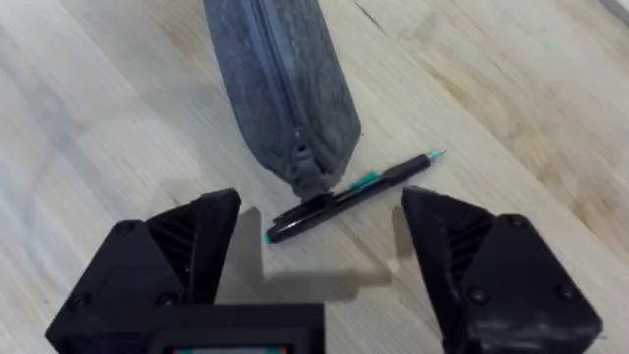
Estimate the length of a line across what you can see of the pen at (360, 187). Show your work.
Physical size ≈ 13.8 cm
Endpoints: (267, 235), (435, 150)
Size in the image = √((435 − 267)² + (235 − 150)²) = 188 px
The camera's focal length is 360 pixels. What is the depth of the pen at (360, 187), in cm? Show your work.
Distance = focal length × physical size ÷ size in the image = 360 × 13.8 ÷ 188 = 26.4 cm
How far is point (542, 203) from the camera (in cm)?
26.6
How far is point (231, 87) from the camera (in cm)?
23.8
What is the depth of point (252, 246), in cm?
25.2
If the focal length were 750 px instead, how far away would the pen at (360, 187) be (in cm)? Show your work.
Distance = focal length × physical size ÷ size in the image = 750 × 13.8 ÷ 188 = 55.1 cm
